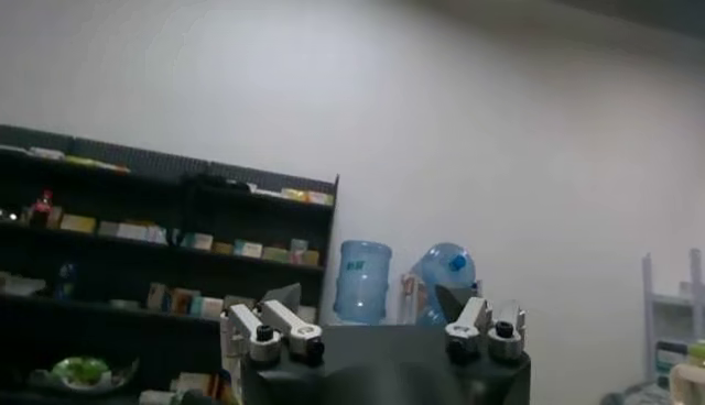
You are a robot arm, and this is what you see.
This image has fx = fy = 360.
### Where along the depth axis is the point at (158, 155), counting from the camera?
200 cm.

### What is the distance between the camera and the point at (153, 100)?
206 cm.

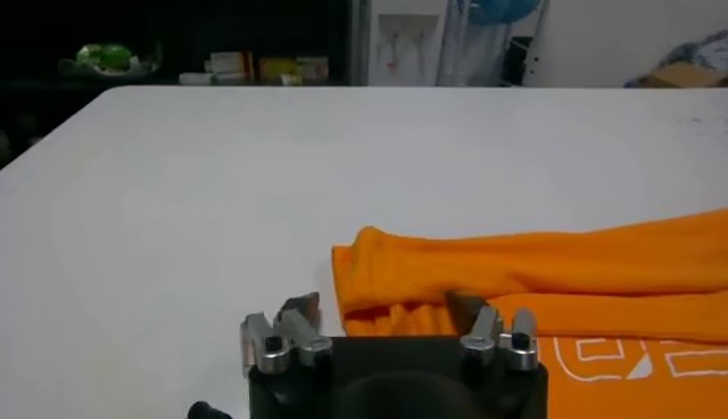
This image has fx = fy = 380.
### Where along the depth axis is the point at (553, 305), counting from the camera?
26 cm.

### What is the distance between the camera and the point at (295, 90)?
58 cm.

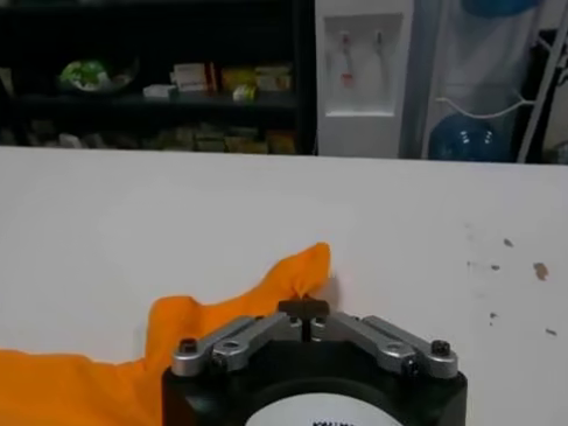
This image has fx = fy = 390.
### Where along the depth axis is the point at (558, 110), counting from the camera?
151 cm.

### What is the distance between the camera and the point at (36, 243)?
33 cm.

